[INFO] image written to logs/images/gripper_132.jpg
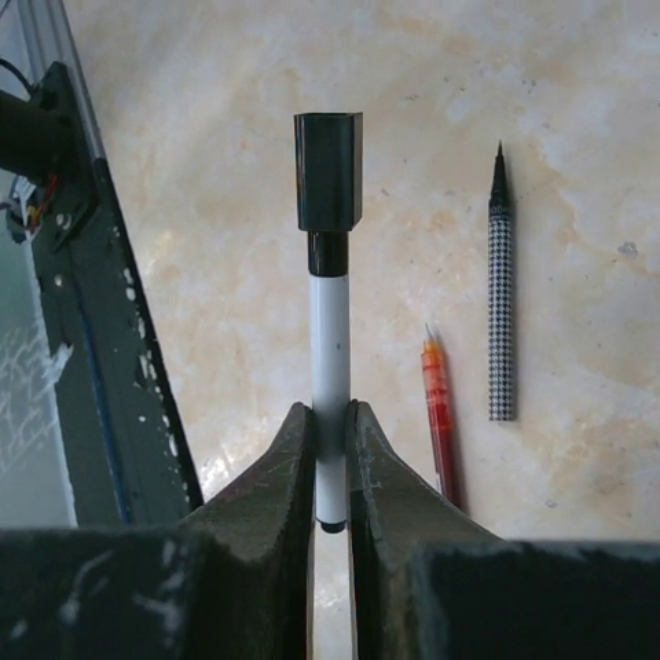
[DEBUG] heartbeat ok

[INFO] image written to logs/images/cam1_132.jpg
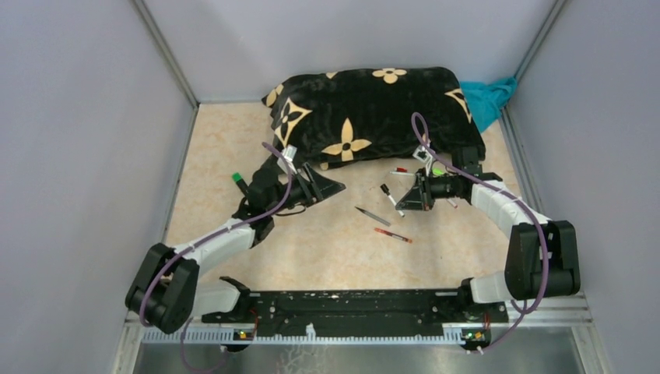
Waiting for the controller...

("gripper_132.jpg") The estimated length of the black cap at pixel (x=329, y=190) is 2.3 centimeters.
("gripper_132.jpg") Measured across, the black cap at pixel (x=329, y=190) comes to 1.3 centimeters.
